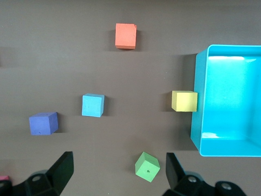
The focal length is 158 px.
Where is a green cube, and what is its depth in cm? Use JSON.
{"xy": [147, 166], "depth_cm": 51.6}
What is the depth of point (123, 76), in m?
0.530
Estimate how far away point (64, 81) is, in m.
0.532
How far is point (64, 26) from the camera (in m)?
0.505
